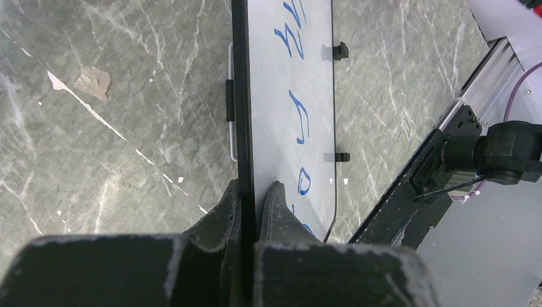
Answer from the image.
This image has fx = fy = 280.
1. The point at (437, 221) vs the point at (25, 207), which is nearer the lens?
The point at (25, 207).
2. By what amount is the point at (185, 142) deeper than the point at (245, 64)? Use cm. Round it.
22 centimeters.
3. Tell me which of the point at (200, 187) and the point at (422, 150) is more distant from the lens.
The point at (422, 150).
4. distance camera the point at (433, 135)
Use cm. Round it.
49 centimeters.
5. Let me check the distance from the point at (245, 64) to the point at (25, 207). Use cm. Round it.
30 centimeters.
